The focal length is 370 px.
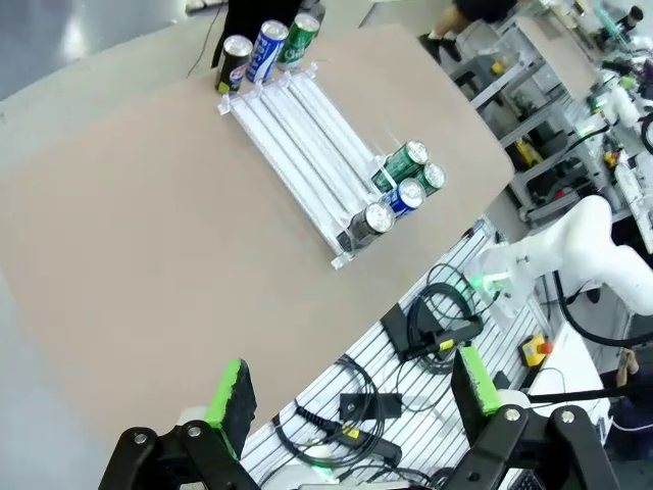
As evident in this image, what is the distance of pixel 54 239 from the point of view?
472mm

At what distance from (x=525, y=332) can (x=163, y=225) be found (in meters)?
1.047

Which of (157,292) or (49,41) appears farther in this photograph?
(49,41)

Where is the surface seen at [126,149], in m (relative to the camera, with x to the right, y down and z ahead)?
(-0.343, -0.172, 0.556)

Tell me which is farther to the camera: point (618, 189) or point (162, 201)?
point (618, 189)

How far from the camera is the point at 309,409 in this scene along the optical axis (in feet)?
2.321

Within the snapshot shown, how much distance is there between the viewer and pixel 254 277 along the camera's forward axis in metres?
0.594

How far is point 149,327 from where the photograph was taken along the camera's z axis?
1.654 feet

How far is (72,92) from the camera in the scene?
137.3cm

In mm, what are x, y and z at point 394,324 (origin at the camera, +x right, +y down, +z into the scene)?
(158, 172, 835)

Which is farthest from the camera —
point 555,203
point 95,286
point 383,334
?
point 555,203

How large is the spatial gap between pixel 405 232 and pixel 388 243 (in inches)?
2.15

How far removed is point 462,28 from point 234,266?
2868 millimetres

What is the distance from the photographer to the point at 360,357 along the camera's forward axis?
0.785m

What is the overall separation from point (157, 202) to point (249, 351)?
28.3 centimetres

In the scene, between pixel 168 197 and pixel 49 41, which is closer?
pixel 168 197

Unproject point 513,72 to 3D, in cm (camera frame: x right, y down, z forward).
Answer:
(112.5, -105.8, 184.7)

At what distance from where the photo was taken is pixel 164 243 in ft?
1.797

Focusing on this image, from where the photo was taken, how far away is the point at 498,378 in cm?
91.2

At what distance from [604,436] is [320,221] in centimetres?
131.9

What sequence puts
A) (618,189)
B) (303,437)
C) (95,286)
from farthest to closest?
(618,189) > (303,437) > (95,286)

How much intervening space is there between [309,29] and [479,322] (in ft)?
2.605

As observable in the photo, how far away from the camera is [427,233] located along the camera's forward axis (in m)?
0.770
